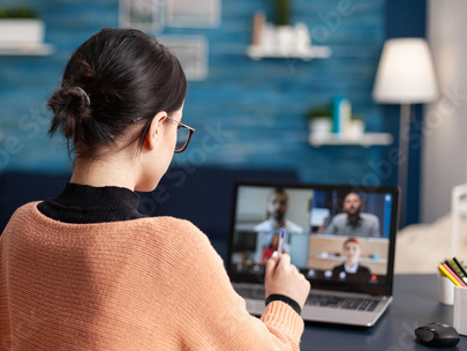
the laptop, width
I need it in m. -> The width across the laptop works out to 0.37m.
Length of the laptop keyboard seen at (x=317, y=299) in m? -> Taking its longest dimension, the laptop keyboard seen at (x=317, y=299) measures about 0.30m.
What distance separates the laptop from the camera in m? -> The estimated depth of the laptop from the camera is 2.21m.
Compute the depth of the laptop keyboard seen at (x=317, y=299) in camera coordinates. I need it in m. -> From where the picture was taken, the laptop keyboard seen at (x=317, y=299) is about 2.13m away.
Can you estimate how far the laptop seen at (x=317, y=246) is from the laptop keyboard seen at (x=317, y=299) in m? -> Measured point to point, the laptop keyboard seen at (x=317, y=299) and the laptop seen at (x=317, y=246) are 0.13m apart.
